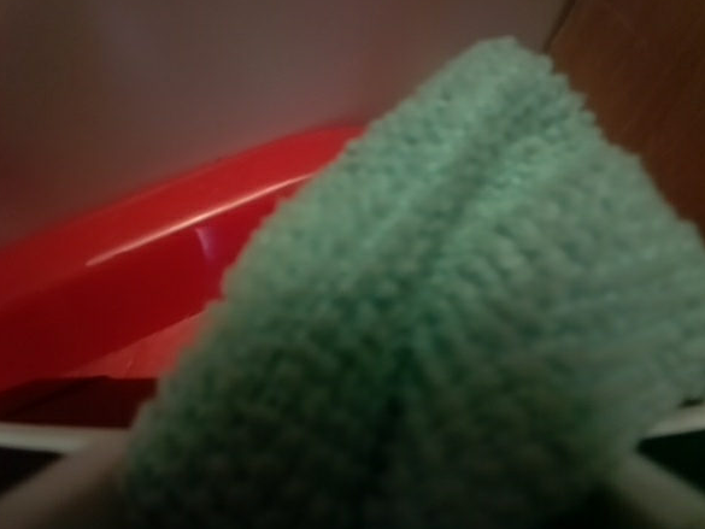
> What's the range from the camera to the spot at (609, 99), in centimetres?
Approximately 7.6 cm
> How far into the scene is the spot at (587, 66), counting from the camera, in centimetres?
Approximately 7.8 cm
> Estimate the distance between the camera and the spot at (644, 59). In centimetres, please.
Approximately 6.8 cm
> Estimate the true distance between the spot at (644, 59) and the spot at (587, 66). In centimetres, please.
Approximately 1.2 cm
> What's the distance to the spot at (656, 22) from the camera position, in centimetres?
Approximately 6.4 cm
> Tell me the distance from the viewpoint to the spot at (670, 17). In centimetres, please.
Approximately 6.1 cm
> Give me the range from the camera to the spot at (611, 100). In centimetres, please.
Approximately 7.6 cm
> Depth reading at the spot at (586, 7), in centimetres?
Approximately 7.3 cm
